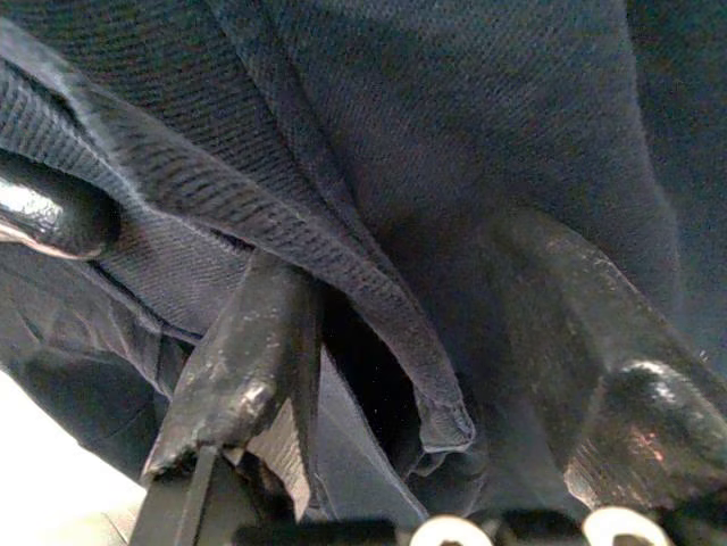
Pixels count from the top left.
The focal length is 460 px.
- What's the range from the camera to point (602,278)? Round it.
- Roughly 0.07 m
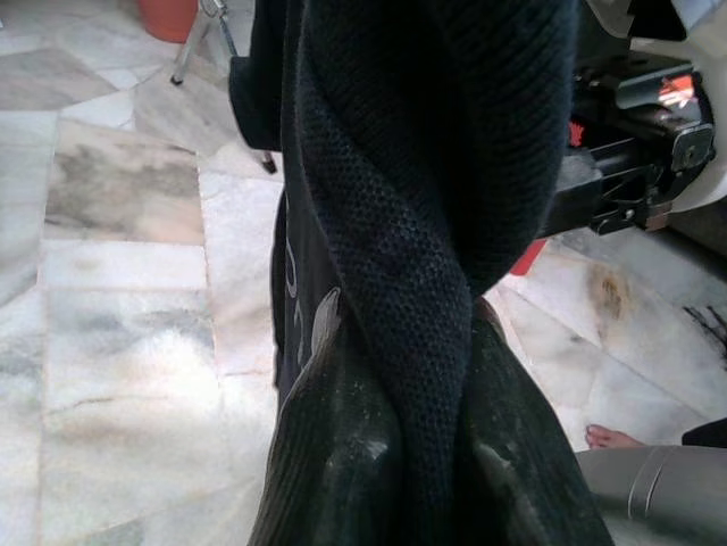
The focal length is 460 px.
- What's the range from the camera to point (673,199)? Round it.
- Roughly 0.14 m
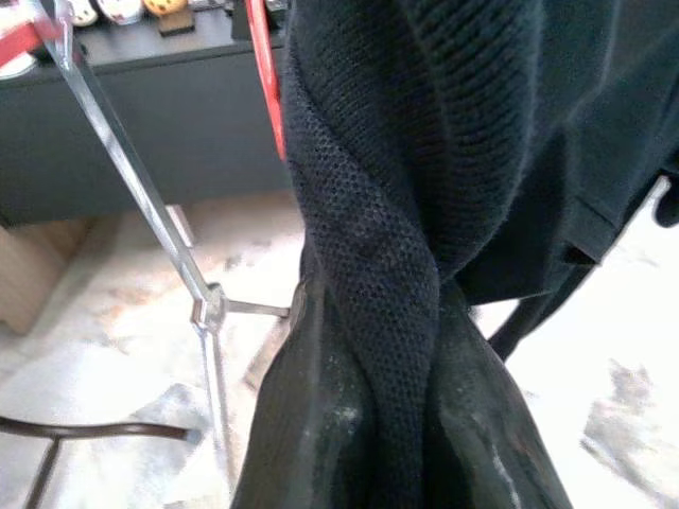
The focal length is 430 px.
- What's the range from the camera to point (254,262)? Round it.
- Roughly 1.15 m
